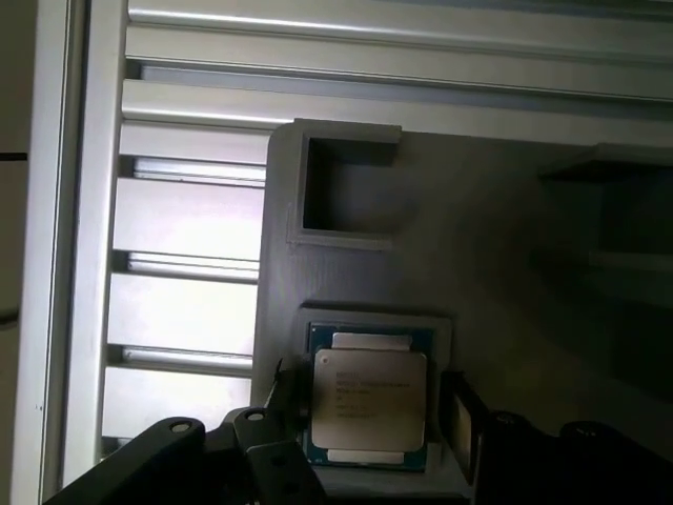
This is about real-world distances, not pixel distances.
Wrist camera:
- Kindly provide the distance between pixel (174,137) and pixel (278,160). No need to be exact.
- 46 millimetres
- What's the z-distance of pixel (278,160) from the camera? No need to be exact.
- 165 millimetres
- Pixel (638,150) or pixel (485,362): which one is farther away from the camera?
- pixel (485,362)
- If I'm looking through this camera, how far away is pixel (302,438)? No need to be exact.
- 160 millimetres
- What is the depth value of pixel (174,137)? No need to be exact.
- 171 millimetres
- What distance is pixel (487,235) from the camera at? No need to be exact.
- 165 millimetres
